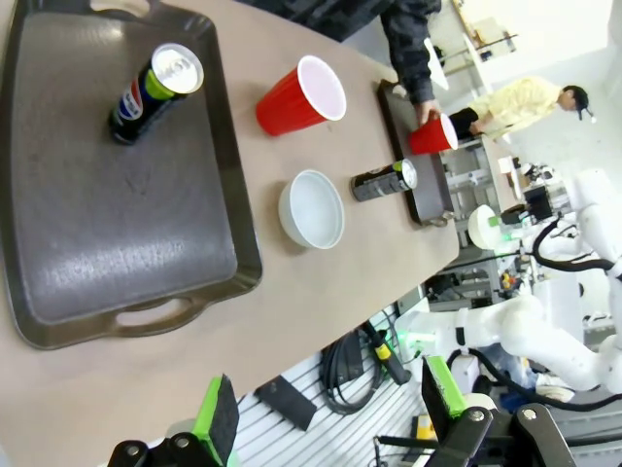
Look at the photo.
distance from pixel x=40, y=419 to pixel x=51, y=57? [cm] 36.5
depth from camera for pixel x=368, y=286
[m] 0.648
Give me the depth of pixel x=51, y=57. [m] 0.275
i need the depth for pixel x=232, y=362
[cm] 40.4
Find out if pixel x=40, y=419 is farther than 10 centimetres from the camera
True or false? true
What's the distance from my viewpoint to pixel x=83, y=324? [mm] 275
